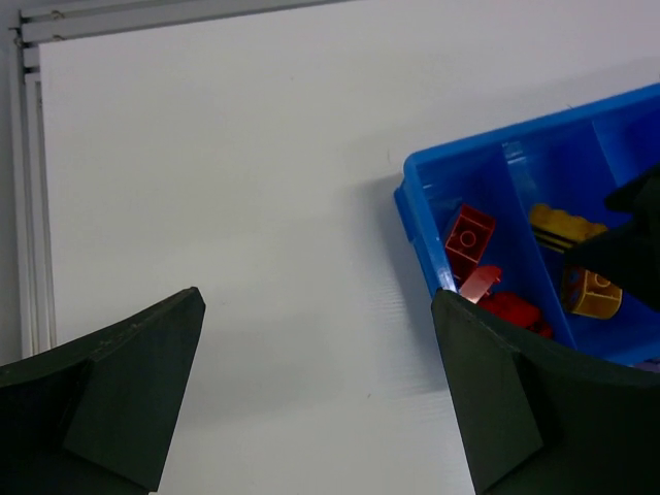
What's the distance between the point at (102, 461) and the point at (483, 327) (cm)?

9.3 cm

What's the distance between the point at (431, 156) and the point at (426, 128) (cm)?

10.7 cm

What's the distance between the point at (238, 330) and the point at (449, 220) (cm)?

22.0 cm

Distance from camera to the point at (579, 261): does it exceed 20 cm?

Yes

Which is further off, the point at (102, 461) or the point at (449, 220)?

The point at (449, 220)

